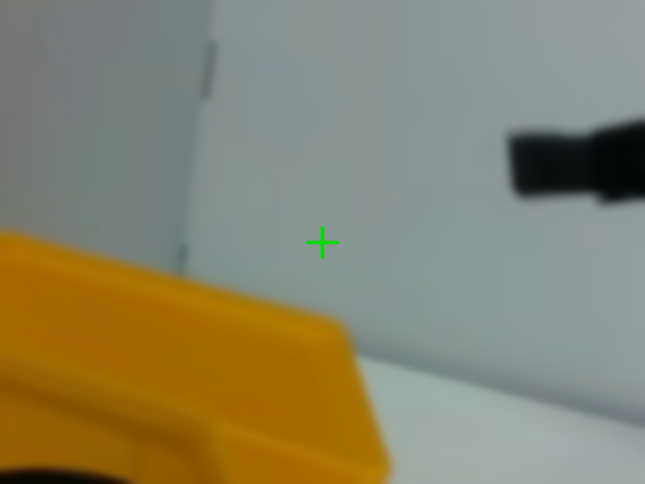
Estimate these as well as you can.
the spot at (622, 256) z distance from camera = 834 mm.
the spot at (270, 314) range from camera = 537 mm.
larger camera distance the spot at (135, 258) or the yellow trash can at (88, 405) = The spot at (135, 258).
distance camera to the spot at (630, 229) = 830 mm.
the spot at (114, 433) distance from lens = 423 mm.
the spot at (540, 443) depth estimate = 772 mm.
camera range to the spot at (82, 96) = 705 mm.
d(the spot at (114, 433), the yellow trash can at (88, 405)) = 14 mm.
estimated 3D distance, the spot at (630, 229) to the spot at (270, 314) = 372 mm.
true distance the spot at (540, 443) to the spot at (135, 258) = 298 mm.
